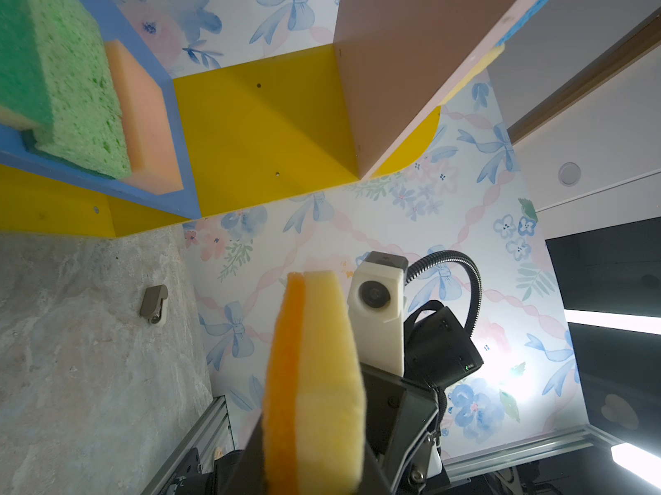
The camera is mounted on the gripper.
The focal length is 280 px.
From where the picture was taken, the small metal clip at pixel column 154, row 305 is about 44 centimetres away.
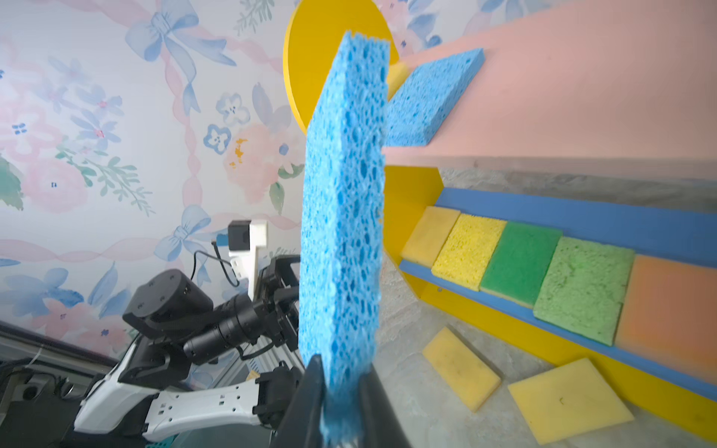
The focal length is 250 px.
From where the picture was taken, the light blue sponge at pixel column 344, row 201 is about 7 centimetres away.
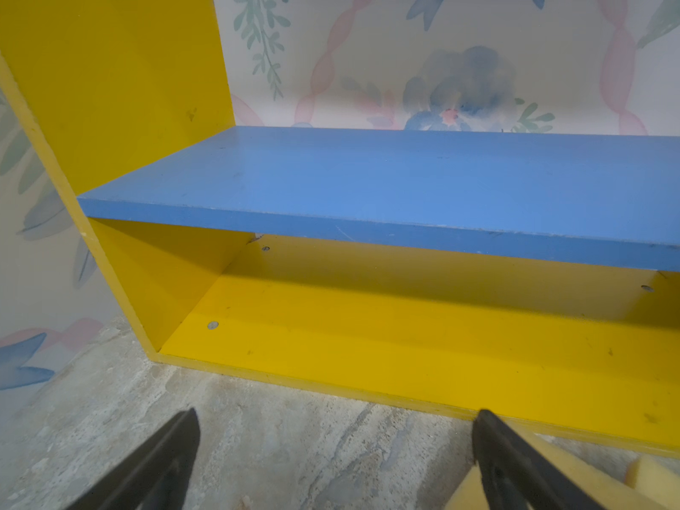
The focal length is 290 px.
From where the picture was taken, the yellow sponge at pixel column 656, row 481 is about 14 centimetres away.
